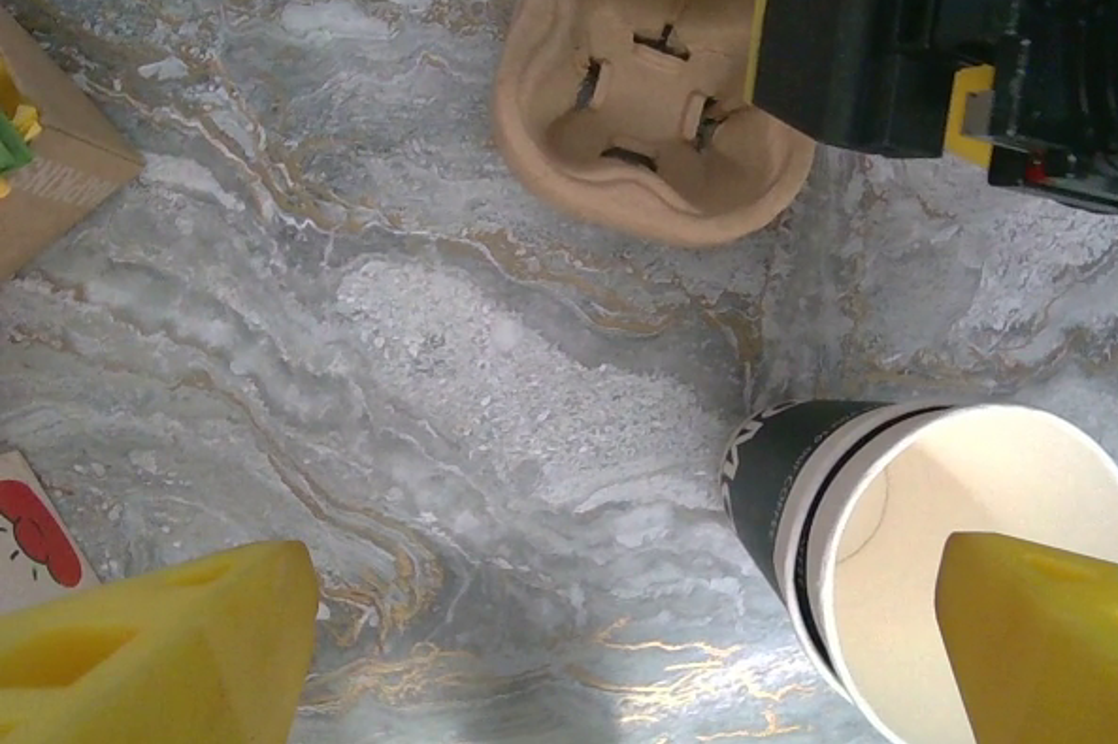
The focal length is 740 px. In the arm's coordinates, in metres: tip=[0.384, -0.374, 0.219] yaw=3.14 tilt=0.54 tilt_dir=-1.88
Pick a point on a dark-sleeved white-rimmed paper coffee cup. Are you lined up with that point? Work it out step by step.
Dark-sleeved white-rimmed paper coffee cup: pixel (843, 492)
Going straight down, the gripper lands at: (532, 425)
Error right in the image ≈ 0.067 m
Error up in the image ≈ -0.005 m
Image right, in the arm's axes = (cos(yaw), sin(yaw)) = (cos(3.14), sin(3.14)) = (-1.000, 0.002)
Image up, in the arm's axes = (-sin(yaw), cos(yaw)) = (-0.002, -1.000)
Move = error right * image right + error up * image up = 0.067 * (-1.000, 0.002) + (-0.005) * (-0.002, -1.000) = (-0.067, 0.005) m
New position = tip + move = (0.384, -0.374) + (-0.067, 0.005) = (0.317, -0.369) m
Distance to move = sqrt((-0.067)^2 + 0.005^2) = 0.067 m
Lined up (within 0.02 m)? 0.067 >= 0.02, so no
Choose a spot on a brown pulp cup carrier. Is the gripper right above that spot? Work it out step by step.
Brown pulp cup carrier: pixel (626, 121)
Going straight down, the gripper lands at: (532, 425)
Error right in the image ≈ 0.033 m
Error up in the image ≈ 0.115 m
Image right, in the arm's axes = (cos(yaw), sin(yaw)) = (cos(3.14), sin(3.14)) = (-1.000, 0.002)
Image up, in the arm's axes = (-sin(yaw), cos(yaw)) = (-0.002, -1.000)
Move = error right * image right + error up * image up = 0.033 * (-1.000, 0.002) + 0.115 * (-0.002, -1.000) = (-0.033, -0.115) m
New position = tip + move = (0.384, -0.374) + (-0.033, -0.115) = (0.351, -0.489) m
Distance to move = sqrt((-0.033)^2 + (-0.115)^2) = 0.120 m
Lined up (within 0.02 m)? 0.120 >= 0.02, so no
